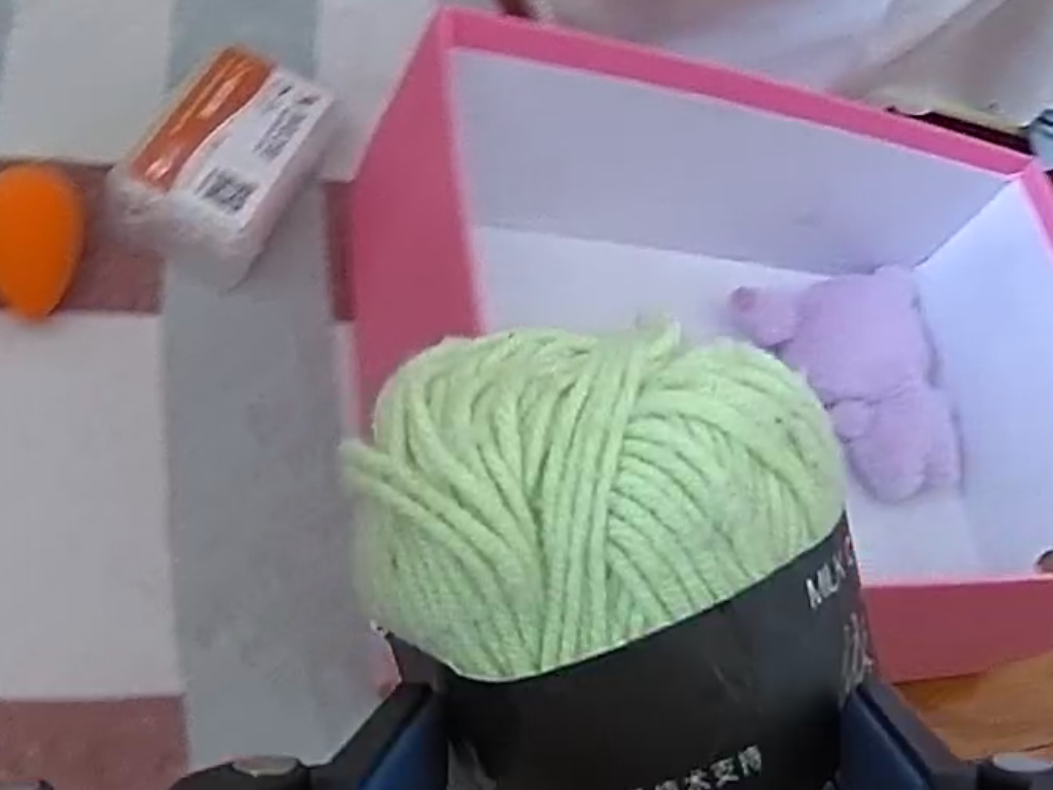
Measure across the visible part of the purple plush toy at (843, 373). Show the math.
Physical size ≈ 10.2 cm
Edge pixels: (816, 278), (881, 502)
Size in pixels = √((881 − 816)² + (502 − 278)²) = 233 px
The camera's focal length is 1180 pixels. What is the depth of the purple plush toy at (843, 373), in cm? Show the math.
Depth = focal length × physical size / size in pixels = 1180 × 10.2 / 233 = 51.7 cm
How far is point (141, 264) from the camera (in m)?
0.399
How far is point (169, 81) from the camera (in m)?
0.436
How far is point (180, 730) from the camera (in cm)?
33.2
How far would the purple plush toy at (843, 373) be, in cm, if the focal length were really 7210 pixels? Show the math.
Depth = focal length × physical size / size in pixels = 7210 × 10.2 / 233 = 315.6 cm
